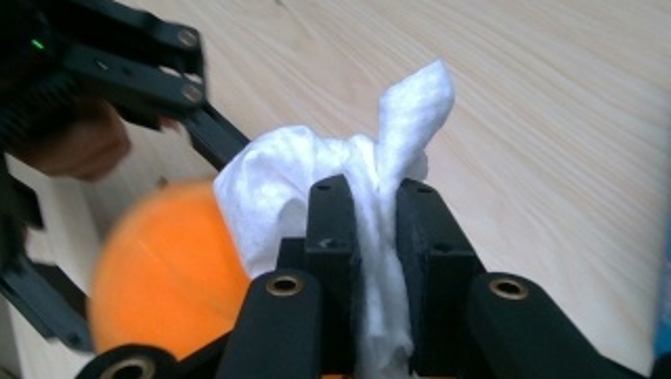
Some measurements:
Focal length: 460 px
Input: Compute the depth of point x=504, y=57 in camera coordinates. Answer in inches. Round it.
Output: 13 inches
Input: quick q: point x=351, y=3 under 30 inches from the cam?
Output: Yep
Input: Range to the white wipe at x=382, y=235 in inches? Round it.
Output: 4 inches
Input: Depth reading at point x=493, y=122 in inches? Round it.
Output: 12 inches
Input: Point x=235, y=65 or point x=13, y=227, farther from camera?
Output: Point x=235, y=65
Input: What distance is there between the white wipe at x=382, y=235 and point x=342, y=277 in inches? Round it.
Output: 1 inch
